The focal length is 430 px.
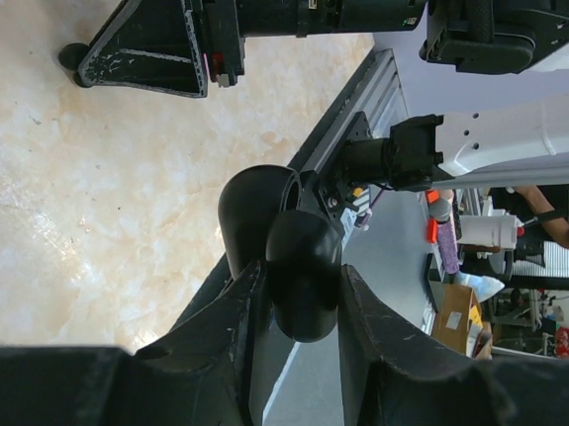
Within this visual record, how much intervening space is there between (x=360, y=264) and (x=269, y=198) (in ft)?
1.77

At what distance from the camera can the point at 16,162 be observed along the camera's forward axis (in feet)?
0.83

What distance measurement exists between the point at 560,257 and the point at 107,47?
4.69m

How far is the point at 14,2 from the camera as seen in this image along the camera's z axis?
25.4cm

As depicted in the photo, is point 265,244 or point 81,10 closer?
point 265,244

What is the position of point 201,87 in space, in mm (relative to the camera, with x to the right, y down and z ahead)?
(-49, -75, 259)

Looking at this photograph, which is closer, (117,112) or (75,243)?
(75,243)

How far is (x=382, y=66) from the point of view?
75.8cm

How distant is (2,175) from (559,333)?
21.031 ft

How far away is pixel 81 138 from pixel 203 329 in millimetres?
242

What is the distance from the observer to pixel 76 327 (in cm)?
28.0

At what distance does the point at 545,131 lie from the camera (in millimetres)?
420

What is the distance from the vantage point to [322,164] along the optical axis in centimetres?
55.5

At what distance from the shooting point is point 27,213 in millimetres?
257

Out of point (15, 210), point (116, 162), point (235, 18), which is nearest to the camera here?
point (235, 18)

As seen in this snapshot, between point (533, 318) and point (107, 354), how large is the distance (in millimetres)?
6509

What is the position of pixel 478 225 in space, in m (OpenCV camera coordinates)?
(0.518, 0.034, 1.119)

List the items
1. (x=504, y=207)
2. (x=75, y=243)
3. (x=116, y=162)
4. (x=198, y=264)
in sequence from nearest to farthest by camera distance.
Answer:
(x=75, y=243), (x=116, y=162), (x=198, y=264), (x=504, y=207)

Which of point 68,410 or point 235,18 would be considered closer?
point 68,410

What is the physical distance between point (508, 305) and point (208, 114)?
6.24m

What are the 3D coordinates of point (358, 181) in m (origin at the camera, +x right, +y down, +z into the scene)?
(0.103, -0.044, 0.590)

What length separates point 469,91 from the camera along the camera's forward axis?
78.7cm

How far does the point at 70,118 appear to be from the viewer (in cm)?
28.1
